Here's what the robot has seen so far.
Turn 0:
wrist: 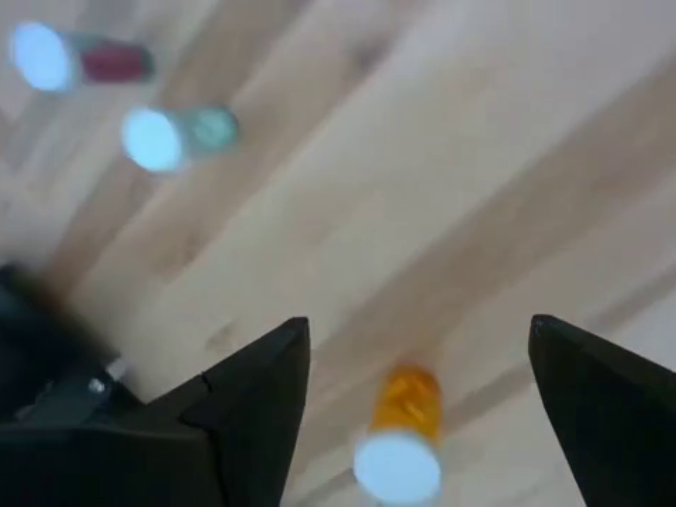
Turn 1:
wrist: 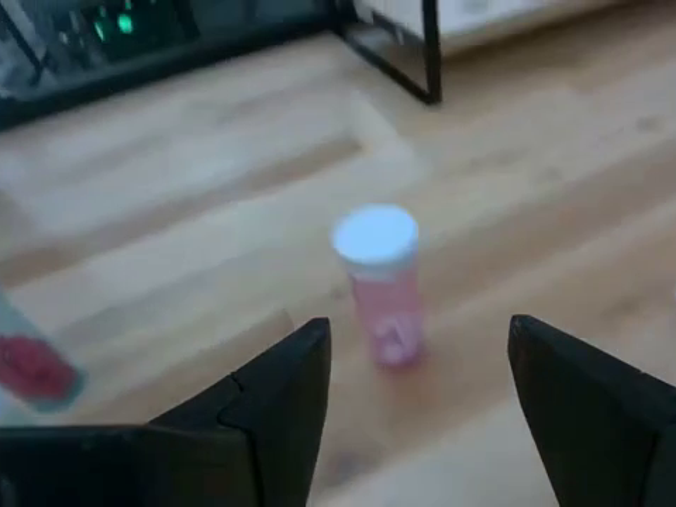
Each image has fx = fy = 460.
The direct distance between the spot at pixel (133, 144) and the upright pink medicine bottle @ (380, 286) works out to 28.6 centimeters.
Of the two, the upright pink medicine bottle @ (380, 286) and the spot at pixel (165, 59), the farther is the spot at pixel (165, 59).
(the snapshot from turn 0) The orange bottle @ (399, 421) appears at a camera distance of 23.5 centimeters.
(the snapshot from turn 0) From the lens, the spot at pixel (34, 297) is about 33.7 centimeters away.
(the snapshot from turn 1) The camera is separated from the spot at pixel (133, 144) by 35.3 centimeters.
